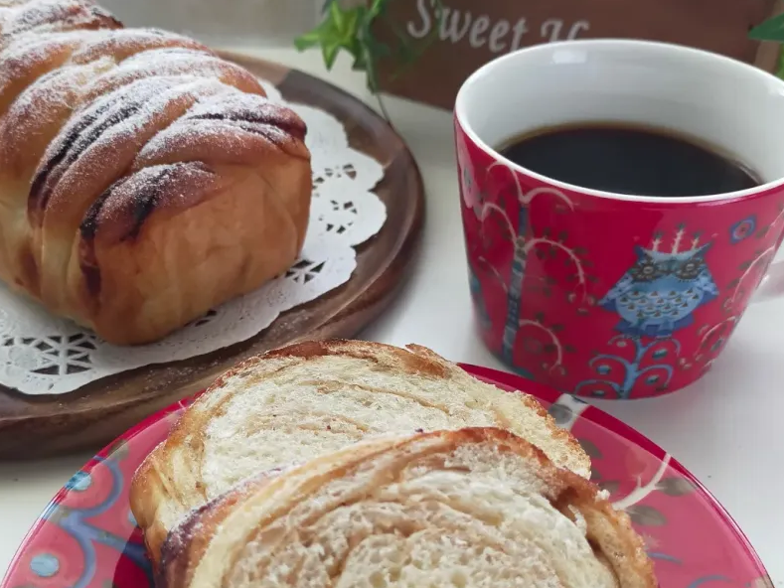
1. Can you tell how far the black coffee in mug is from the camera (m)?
0.476 m
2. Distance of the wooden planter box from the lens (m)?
0.549 m
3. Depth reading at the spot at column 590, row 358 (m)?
0.458 m
